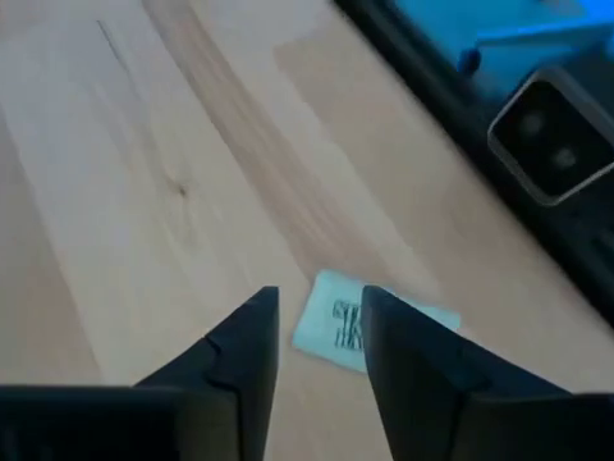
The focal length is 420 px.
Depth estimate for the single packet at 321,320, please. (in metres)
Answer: Roughly 0.176 metres.
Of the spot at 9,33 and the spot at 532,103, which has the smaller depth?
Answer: It's the spot at 532,103.
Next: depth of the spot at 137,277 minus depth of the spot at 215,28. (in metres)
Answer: Around -0.055 metres, I think.
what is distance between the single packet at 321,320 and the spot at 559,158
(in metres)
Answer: I get 0.115 metres.
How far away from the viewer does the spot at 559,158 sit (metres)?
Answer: The depth is 0.170 metres.
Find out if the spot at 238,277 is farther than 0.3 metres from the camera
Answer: no
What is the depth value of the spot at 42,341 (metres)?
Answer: The camera is 0.173 metres from the spot at 42,341.
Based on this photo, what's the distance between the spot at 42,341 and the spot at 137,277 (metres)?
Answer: My estimate is 0.049 metres.
